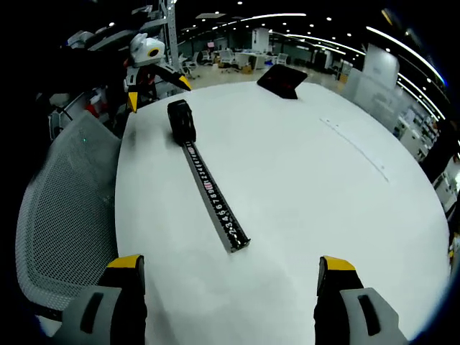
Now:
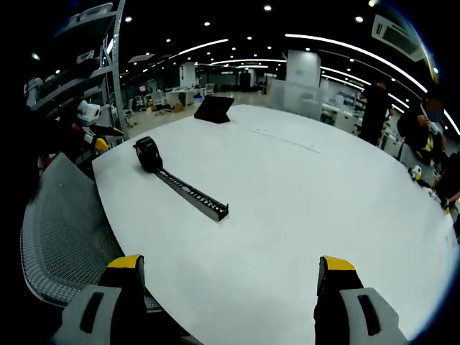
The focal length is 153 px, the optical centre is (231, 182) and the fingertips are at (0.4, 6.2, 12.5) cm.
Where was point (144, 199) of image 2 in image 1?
[158, 181]
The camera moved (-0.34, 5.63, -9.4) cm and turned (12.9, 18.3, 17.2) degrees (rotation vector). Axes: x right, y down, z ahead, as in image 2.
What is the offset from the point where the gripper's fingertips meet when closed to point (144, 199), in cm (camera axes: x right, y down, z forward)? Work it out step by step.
Same point in image 1: (158, 181)
Lens distortion: large, but it mostly cancels out here
Without the rotation = (158, 181) rotated by (-12.9, -18.3, -17.2) degrees = (89, 258)
Shift in y = 258 - 199 = 59 px
Pixels from centre = 258 - 182 = 76 px
Depth = (focal length * move down - pixels from centre * move ahead) / shift = (153 * 5.63 - 76 * (-9.4)) / 59 = (861.39 - (-714.4)) / 59 = 1575.79 / 59 = 26.7 cm
Right of the camera: about -17.1 cm
Down from the camera: about 3.4 cm
Offset = (right, down, depth) - fingertips = (-17.1, 3.4, 26.7) - (0.4, 6.2, 12.5) = (-17.5, -2.8, 14.2) cm
Between the fingers? no
